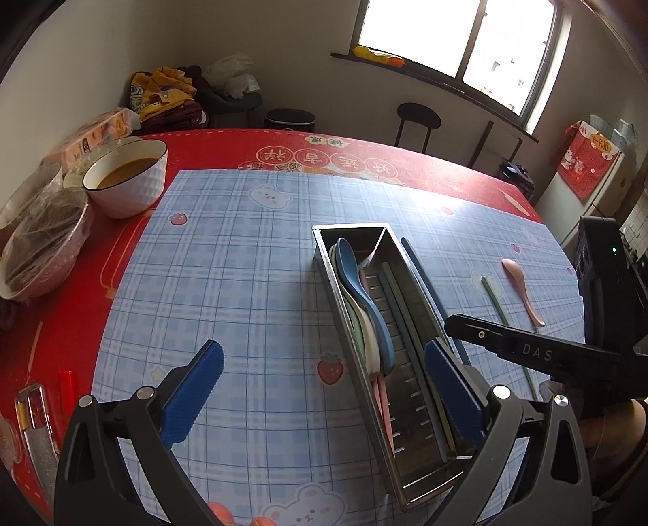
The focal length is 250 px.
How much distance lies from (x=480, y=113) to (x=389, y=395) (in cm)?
162.6

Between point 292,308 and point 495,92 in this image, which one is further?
point 495,92

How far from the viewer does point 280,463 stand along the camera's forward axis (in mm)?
153

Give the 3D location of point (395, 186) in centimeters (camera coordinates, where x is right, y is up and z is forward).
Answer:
(13.7, 15.5, 43.9)

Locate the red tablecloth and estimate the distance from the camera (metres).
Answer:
(364, 146), 0.539 metres

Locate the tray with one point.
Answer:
(348,324)

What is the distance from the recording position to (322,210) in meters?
0.35

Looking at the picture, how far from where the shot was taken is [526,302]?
0.31 m

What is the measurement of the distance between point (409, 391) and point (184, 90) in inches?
39.93

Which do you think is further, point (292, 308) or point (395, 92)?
point (395, 92)

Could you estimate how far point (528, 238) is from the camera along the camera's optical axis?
0.45 m

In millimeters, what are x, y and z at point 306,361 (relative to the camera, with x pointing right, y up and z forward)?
(-14, -84, 216)

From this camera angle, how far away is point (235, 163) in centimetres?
40.3

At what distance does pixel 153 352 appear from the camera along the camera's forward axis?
188 mm

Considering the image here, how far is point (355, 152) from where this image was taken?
506mm

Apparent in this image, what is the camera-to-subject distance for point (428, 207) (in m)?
0.42

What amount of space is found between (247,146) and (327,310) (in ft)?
1.27

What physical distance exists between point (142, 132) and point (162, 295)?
24.07 inches

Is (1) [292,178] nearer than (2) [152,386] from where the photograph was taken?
No
